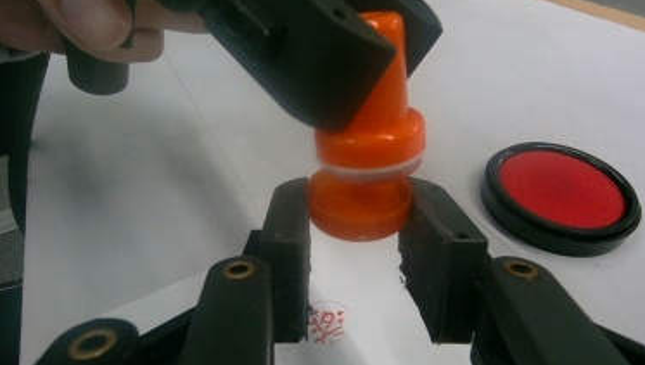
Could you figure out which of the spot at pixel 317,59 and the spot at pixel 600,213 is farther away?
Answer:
the spot at pixel 600,213
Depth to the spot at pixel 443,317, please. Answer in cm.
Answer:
7.4 cm
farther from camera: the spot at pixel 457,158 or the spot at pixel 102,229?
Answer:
the spot at pixel 457,158
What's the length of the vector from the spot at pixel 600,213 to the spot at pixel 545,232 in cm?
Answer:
3.0 cm
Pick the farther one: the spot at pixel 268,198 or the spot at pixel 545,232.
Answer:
the spot at pixel 268,198
